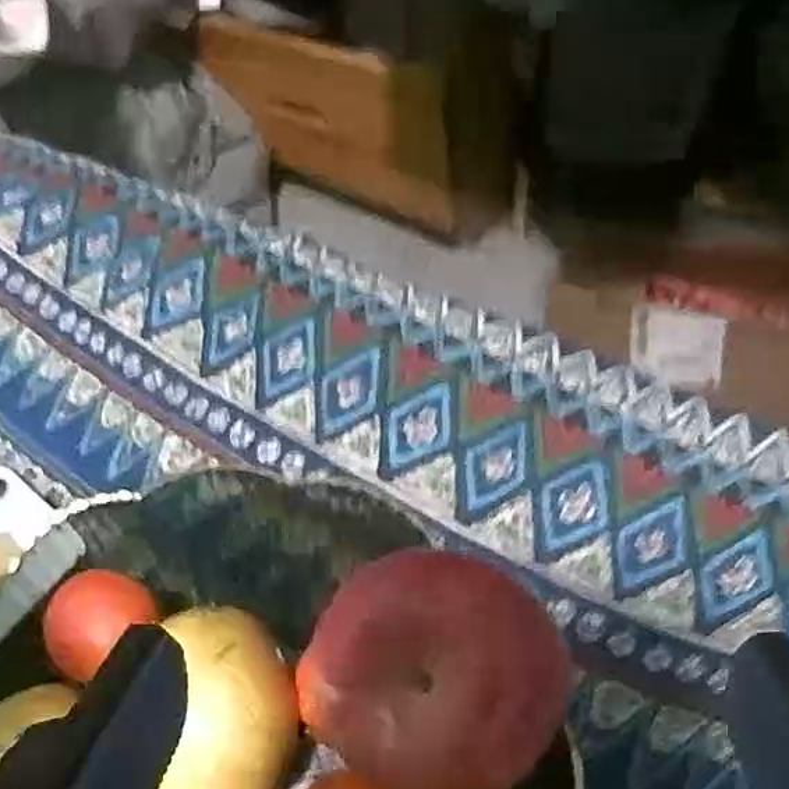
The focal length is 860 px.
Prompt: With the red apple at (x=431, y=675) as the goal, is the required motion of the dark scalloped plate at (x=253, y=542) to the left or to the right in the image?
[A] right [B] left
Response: A

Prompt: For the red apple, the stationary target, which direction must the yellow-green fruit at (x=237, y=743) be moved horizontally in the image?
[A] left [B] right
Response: B

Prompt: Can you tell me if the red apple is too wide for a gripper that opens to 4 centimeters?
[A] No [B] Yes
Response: B

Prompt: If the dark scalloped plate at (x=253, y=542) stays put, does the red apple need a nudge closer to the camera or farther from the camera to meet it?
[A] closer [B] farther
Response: B

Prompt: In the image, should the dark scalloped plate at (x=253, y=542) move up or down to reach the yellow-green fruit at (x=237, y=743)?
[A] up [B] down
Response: B

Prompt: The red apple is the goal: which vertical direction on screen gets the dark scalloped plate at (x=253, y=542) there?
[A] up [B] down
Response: B

